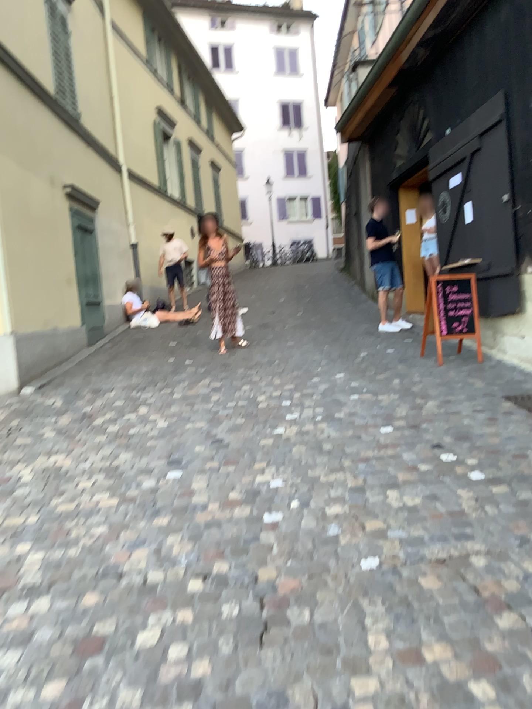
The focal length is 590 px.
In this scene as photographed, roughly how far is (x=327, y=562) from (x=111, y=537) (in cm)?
111

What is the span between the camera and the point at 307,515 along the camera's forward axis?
3061 millimetres

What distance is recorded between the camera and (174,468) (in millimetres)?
3824

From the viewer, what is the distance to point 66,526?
3117mm

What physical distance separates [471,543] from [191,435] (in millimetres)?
2353

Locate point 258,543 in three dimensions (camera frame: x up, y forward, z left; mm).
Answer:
(-937, 2811, 34)

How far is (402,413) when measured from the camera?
467 cm

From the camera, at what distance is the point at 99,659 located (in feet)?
6.80

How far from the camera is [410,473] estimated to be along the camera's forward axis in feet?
11.5

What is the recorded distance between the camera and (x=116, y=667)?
6.64ft

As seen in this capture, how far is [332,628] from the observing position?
7.06 feet

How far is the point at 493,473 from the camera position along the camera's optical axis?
341 centimetres

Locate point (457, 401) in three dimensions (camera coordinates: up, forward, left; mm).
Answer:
(-451, 4836, -1580)

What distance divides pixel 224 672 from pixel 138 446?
2.49 m

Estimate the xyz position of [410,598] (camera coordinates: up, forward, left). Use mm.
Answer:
(-981, 2295, -566)

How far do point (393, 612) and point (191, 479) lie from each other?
5.59ft

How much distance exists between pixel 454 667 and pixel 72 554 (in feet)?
5.87
